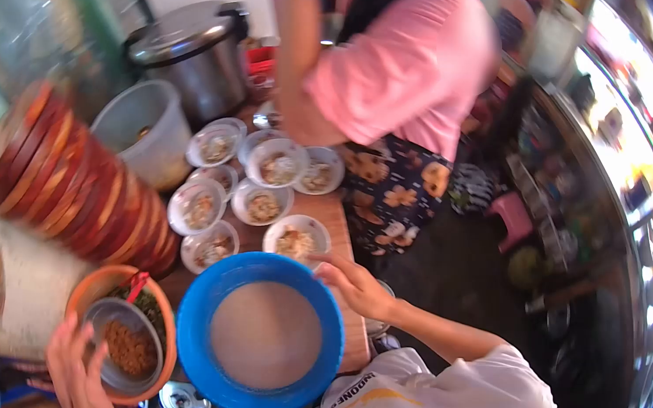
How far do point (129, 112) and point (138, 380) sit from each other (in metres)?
0.777

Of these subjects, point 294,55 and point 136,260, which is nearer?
point 294,55

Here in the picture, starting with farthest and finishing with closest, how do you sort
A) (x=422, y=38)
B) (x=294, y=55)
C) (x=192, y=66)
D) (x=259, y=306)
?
(x=192, y=66) > (x=259, y=306) > (x=294, y=55) > (x=422, y=38)

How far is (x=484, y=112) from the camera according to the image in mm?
1423

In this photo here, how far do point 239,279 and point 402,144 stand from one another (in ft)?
1.579

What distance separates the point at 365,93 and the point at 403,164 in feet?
0.962

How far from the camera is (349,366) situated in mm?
538

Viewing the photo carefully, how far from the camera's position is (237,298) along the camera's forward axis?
675 millimetres

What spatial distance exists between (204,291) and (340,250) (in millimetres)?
366

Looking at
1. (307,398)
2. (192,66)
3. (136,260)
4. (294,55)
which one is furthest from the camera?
(192,66)

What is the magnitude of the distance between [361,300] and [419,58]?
0.314 m

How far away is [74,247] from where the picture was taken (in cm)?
34.7

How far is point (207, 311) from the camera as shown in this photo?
56.7 cm

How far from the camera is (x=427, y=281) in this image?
59.84 inches

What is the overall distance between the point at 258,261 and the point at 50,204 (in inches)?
17.00

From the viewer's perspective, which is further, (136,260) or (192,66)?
(192,66)

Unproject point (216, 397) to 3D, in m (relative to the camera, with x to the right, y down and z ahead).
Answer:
(-0.208, 0.400, 0.414)

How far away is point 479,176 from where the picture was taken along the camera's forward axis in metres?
1.611

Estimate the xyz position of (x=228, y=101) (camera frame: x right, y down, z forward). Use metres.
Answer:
(-0.338, -0.368, 0.870)

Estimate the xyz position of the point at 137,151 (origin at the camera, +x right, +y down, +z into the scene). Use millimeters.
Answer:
(-457, -134, 533)

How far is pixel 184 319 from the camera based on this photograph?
489 mm

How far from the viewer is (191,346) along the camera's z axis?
48.2cm
